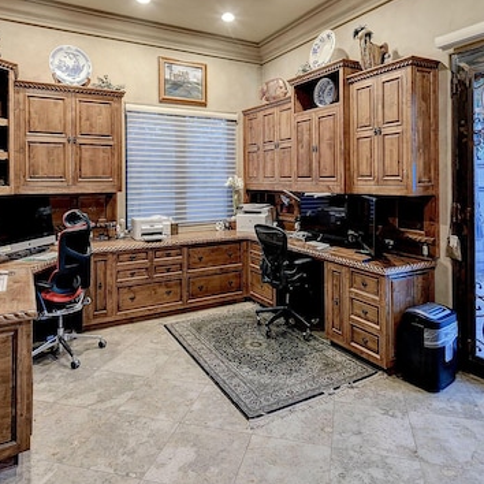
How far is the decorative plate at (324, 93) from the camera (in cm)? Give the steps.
Edges: (325, 77), (325, 106)
Real size ~ 30.5 cm
Size in the image = 106 - 77 = 29 px
Focal length ~ 410 px
Depth = focal length * real size / size in the image = 410 * 30.5 / 29 = 431.2 cm
